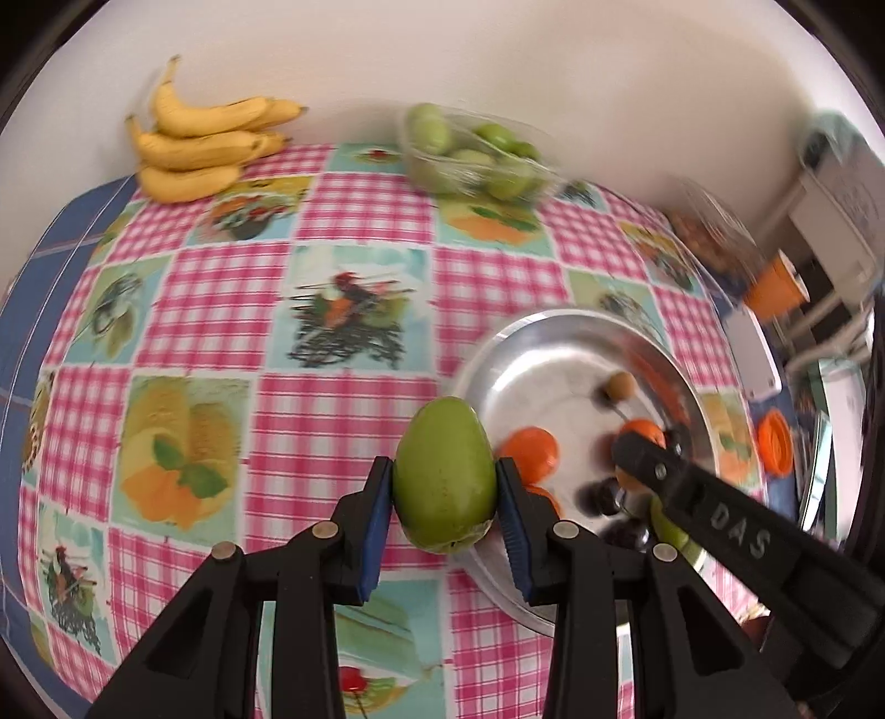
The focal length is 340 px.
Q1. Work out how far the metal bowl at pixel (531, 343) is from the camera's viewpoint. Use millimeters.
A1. From the viewpoint of this photo, the metal bowl at pixel (531, 343) is 240 mm away.

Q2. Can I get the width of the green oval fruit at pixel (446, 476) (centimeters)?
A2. The true width of the green oval fruit at pixel (446, 476) is 3.5 cm.

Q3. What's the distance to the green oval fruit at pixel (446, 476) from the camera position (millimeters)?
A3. Relative to the camera, the green oval fruit at pixel (446, 476) sits at a depth of 105 mm.

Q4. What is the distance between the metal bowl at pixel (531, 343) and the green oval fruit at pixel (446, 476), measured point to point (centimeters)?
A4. The metal bowl at pixel (531, 343) and the green oval fruit at pixel (446, 476) are 16.0 cm apart.

